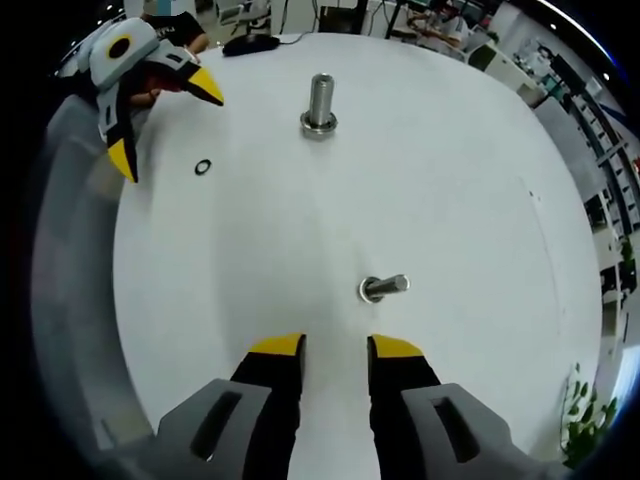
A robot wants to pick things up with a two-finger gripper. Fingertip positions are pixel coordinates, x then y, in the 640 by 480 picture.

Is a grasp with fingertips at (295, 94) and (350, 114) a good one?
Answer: Yes

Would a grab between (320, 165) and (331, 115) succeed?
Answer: No

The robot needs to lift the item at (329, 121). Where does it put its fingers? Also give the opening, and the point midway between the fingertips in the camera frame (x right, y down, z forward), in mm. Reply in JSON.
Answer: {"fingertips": [[297, 102], [342, 106]], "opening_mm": 41, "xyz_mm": [-7, -127, 162]}

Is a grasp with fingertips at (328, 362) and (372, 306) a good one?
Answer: No

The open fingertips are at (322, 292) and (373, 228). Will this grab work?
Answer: No

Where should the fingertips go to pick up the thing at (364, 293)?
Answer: [[372, 310], [399, 273]]

